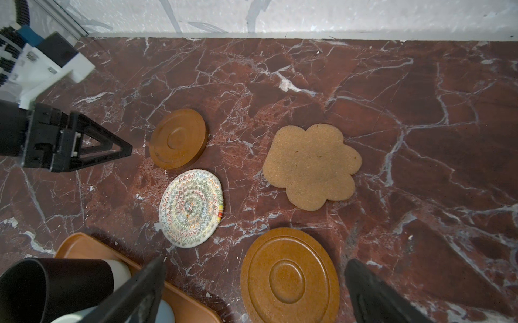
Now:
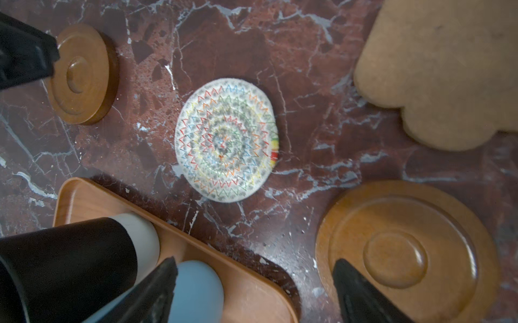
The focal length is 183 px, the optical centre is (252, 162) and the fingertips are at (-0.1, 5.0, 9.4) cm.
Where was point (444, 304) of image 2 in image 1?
[316, 312]
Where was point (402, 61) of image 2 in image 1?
[283, 165]
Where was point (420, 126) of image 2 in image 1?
[293, 197]
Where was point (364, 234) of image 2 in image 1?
[269, 264]
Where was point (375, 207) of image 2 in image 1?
[274, 245]
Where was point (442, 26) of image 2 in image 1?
[297, 151]
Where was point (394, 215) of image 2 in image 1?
[284, 249]
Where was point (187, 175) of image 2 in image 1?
[163, 229]
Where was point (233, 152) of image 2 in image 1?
[195, 212]
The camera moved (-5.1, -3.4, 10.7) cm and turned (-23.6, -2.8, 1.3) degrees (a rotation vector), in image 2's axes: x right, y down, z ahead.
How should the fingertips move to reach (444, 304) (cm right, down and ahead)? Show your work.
Match in image 1: (316, 312)
Lens distortion: small
Without the rotation = (316, 312) rotated by (23.6, 2.8, -1.3) degrees = (315, 214)
Shift in x = 315 - 444 = -129 px
Pixels from centre = 315 - 252 = 63 px
Depth = (focal length * move right - pixels from centre * move ahead) / shift = (183 * (-5.1) - 63 * 10.7) / (-129) = (-933.3 - 674.1) / (-129) = -1607.4 / (-129) = 12.5 cm
Right of the camera ~ 13.2 cm
Down from the camera ~ 9.1 cm
Offset = (right, down, depth) - fingertips = (13.2, 9.1, 12.5) - (-0.1, 5.0, 9.4) = (13.3, 4.1, 3.1) cm
Is that point where the fingertips would close? no
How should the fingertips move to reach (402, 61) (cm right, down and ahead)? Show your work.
Match in image 1: (283, 165)
Lens distortion: small
Without the rotation = (283, 165) rotated by (23.6, 2.8, -1.3) degrees = (295, 84)
Shift in x = 295 - 402 = -107 px
Pixels from centre = 295 - 252 = 43 px
Depth = (focal length * move right - pixels from centre * move ahead) / shift = (183 * (-5.1) - 43 * 10.7) / (-107) = (-933.3 - 460.1) / (-107) = -1393.4 / (-107) = 13.0 cm
Right of the camera ~ 10.7 cm
Down from the camera ~ -6.8 cm
Offset = (right, down, depth) - fingertips = (10.7, -6.8, 13.0) - (-0.1, 5.0, 9.4) = (10.8, -11.8, 3.6) cm
Is that point where the fingertips would close? no
